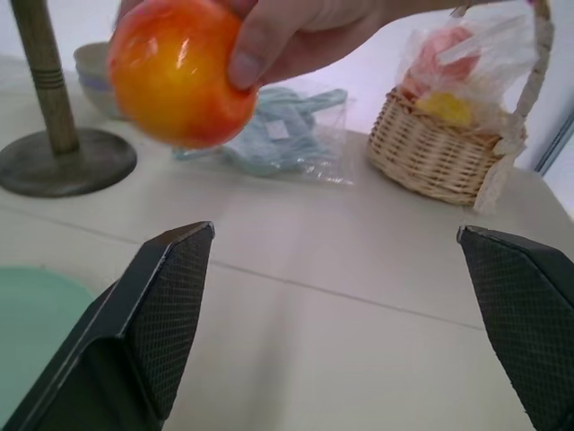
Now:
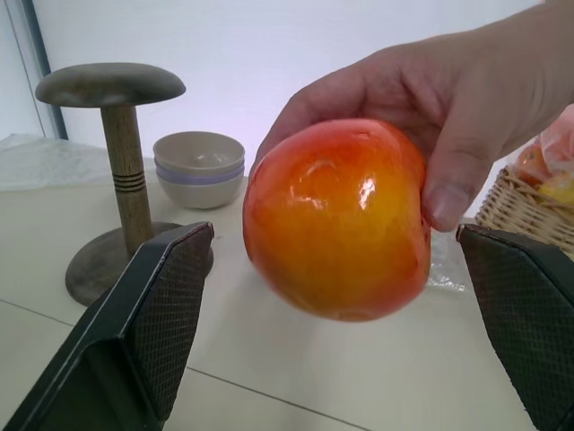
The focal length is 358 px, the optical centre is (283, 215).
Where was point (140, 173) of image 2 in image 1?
[58, 70]
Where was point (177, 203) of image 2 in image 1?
[102, 112]
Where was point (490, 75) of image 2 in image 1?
out of view
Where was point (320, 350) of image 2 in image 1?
[224, 224]
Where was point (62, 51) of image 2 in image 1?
out of view
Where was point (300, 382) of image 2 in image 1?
hidden
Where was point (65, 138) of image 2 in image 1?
out of view
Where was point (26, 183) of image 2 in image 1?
out of view
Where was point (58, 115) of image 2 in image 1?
out of view
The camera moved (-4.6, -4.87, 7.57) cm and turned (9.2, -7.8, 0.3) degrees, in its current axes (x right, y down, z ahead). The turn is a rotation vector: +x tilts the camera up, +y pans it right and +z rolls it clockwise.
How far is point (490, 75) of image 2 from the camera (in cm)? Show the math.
In image 1: out of view, so can't triangulate
Depth by eye ≈ 13.7 cm
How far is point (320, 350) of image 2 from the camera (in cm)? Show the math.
In image 1: (224, 224)
Lens distortion: small
With the camera's turn undone = (224, 224) rotated by (-9.2, 7.8, -0.3) degrees = (273, 282)
Shift in y = 282 − 350 = -68 px
Pixels from centre = 282 − 215 = 67 px
Depth = (focal length × move down − pixels from centre × move ahead) / shift = (358 × (-4.87) − 67 × 7.57) / (-68) = (-1743.46 − 507.19) / (-68) = -2250.65 / (-68) = 33.1 cm
